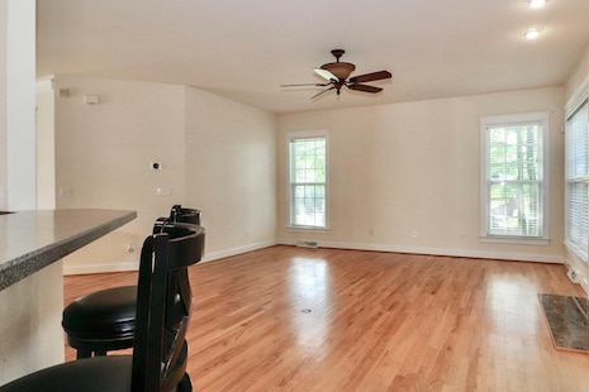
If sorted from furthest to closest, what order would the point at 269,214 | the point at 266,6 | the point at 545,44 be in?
1. the point at 269,214
2. the point at 545,44
3. the point at 266,6

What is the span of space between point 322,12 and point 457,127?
380cm

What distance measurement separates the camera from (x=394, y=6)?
3.01 meters

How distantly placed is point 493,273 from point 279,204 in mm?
4125

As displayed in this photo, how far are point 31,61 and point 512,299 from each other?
425cm

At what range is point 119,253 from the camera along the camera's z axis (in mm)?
5229

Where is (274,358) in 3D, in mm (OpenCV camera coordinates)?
(-129, 1085, 2551)

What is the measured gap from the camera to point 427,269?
5159mm

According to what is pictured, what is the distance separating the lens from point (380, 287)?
4.29 m

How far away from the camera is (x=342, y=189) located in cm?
706

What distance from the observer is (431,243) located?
627cm

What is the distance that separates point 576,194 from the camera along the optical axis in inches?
178

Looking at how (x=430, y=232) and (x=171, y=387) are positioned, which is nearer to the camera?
(x=171, y=387)

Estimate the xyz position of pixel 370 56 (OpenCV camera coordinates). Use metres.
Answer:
(0.85, -1.56, 4.15)

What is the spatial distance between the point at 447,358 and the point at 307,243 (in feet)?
16.0

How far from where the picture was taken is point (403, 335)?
287 cm

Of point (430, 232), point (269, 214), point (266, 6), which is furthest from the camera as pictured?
point (269, 214)

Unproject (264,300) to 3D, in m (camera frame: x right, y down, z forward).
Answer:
(-0.30, 1.06, 3.87)

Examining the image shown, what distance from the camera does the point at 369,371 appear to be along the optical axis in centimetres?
234

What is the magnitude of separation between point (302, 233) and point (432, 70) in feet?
13.0

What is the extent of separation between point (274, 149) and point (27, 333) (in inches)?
250

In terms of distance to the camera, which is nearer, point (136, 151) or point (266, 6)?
point (266, 6)

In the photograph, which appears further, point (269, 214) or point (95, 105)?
point (269, 214)
